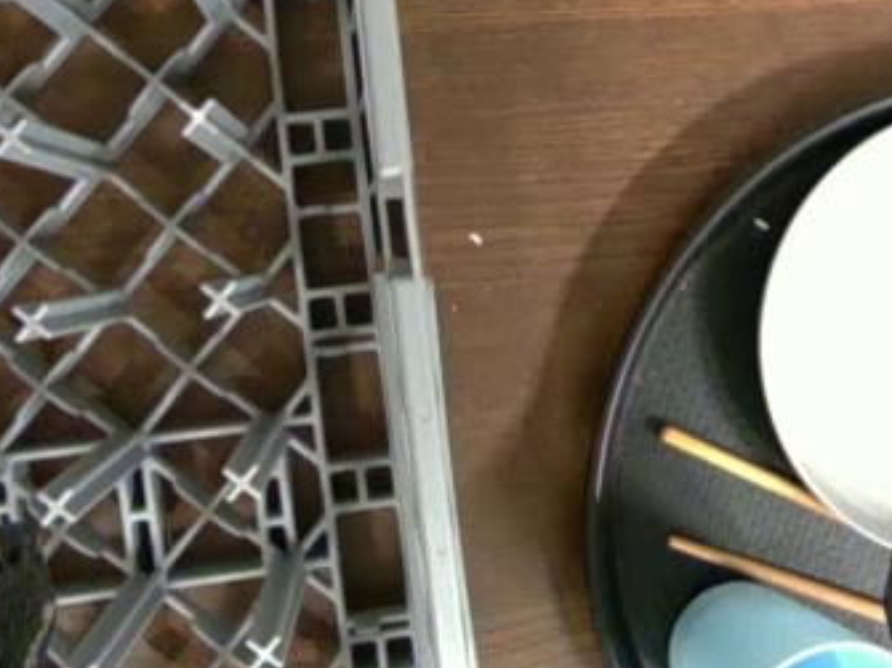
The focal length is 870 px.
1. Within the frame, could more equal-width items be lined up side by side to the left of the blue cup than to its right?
Yes.
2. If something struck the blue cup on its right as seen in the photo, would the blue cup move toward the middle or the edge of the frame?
The middle.
